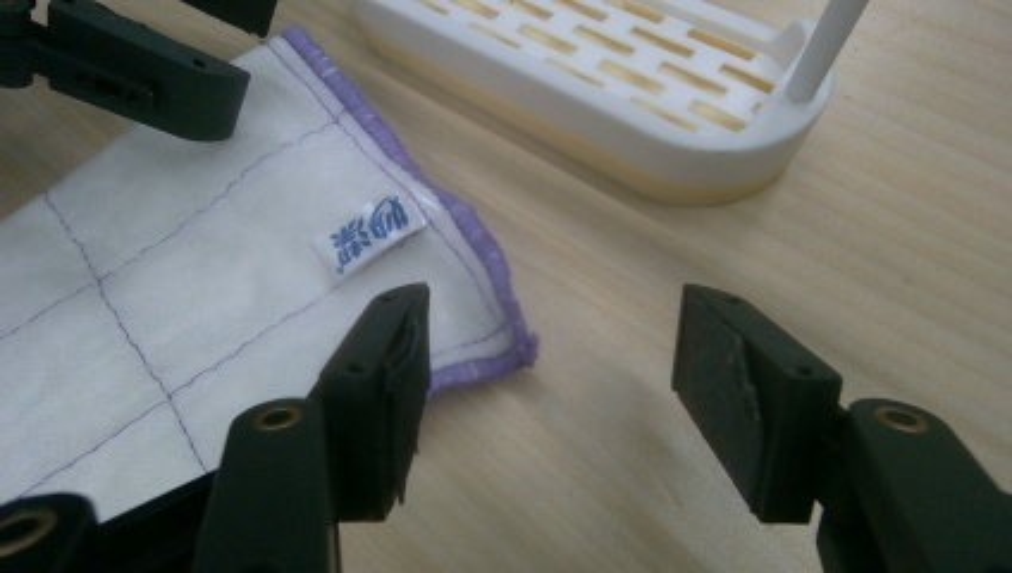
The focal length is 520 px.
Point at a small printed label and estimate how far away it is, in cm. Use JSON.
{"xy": [392, 220], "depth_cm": 13.3}
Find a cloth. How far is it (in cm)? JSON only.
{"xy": [199, 261], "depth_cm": 15.1}
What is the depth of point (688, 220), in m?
0.15
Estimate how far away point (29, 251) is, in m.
0.16
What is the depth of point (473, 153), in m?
0.17
